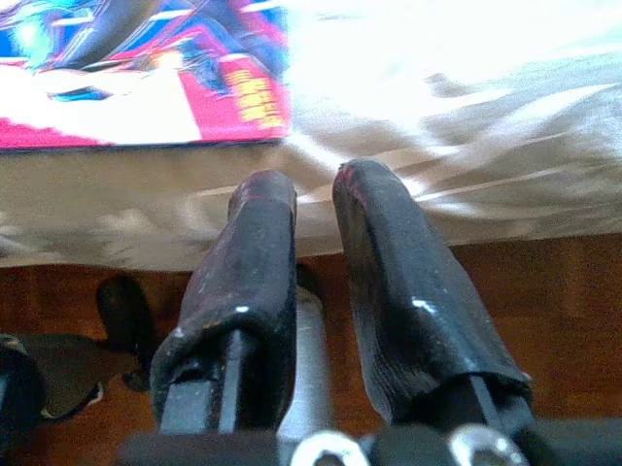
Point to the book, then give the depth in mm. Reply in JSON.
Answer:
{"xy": [147, 67], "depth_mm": 216}

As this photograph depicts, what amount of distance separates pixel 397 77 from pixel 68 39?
18.6 centimetres

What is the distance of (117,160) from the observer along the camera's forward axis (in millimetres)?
238

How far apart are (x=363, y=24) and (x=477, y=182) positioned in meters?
0.126

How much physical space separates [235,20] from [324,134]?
0.264 ft

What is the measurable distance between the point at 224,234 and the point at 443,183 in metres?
0.223

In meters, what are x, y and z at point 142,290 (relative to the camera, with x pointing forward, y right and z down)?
(0.743, -0.323, 0.118)

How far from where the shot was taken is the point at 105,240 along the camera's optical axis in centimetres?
28.7

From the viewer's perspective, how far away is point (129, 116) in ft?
0.728

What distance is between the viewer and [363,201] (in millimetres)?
75

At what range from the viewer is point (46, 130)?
22.2 centimetres

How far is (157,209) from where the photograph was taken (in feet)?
0.881

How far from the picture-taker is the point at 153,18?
21.3 centimetres

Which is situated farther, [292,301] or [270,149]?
[270,149]

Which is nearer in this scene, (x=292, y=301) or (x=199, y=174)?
(x=292, y=301)

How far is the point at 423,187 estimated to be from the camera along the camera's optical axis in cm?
26.3

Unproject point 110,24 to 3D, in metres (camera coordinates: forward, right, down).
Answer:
(0.211, -0.110, -0.113)
